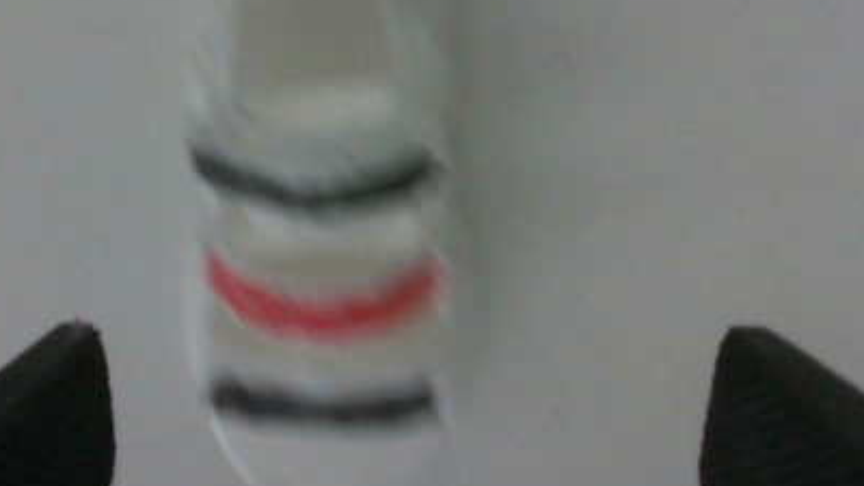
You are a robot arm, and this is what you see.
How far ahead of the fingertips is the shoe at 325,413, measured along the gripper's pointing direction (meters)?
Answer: 0.057 meters more.
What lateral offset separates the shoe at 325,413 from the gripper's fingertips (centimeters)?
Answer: From here, 1.1 centimeters to the left.
